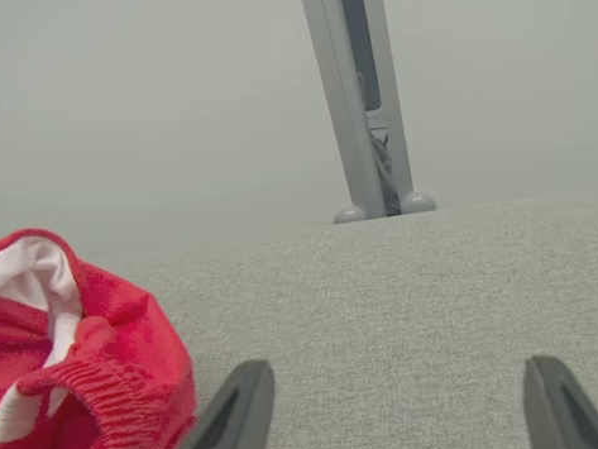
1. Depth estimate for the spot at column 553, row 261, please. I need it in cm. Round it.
30 cm, roughly.
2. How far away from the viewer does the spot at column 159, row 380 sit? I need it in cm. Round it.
It's 20 cm away.
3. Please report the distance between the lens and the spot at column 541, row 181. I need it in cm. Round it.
67 cm.
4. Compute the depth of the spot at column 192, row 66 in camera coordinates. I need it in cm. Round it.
Approximately 67 cm.
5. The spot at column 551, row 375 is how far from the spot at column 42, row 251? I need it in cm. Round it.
I'd say 19 cm.
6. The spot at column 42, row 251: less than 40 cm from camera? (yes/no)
yes
